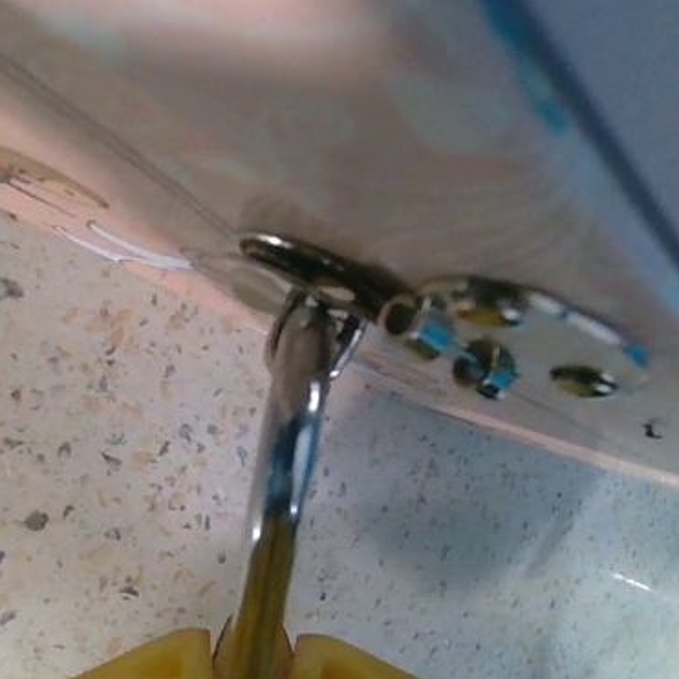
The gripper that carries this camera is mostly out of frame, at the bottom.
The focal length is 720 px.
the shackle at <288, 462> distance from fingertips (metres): 0.037
